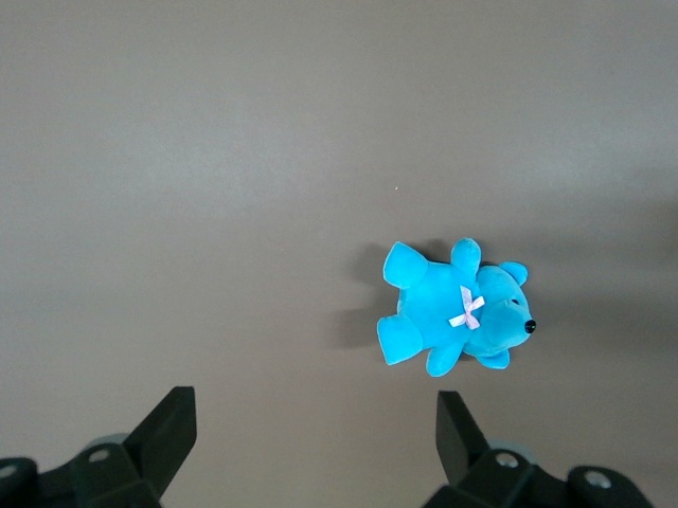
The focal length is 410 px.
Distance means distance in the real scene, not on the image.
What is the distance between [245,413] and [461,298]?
345 mm

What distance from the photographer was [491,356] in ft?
1.763

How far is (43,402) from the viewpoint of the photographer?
59.9cm

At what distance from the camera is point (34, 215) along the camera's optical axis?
554 mm

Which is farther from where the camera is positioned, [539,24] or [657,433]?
[657,433]

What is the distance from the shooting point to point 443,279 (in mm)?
483

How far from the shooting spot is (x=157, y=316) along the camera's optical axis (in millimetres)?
569

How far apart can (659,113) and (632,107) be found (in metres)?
0.033

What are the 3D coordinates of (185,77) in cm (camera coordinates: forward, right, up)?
(51.8, -19.8, 23.1)

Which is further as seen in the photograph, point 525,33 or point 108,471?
point 525,33

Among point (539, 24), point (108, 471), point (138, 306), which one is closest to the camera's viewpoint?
point (108, 471)

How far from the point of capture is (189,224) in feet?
1.799

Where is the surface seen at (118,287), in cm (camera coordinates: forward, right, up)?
(56.4, -30.9, -3.8)

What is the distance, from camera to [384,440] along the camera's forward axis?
23.17 inches

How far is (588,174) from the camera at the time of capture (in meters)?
0.520

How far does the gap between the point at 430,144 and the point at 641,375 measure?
1.398 feet

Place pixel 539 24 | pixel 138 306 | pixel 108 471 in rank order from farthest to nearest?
pixel 138 306, pixel 539 24, pixel 108 471

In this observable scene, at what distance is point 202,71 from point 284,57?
0.105m

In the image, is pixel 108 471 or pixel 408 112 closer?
pixel 108 471

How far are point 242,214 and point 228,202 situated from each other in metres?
0.023

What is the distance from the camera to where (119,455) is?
9.8cm

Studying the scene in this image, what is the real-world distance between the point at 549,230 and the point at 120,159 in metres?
0.569

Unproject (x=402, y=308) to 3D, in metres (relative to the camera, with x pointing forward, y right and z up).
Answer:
(0.521, 0.076, -0.062)
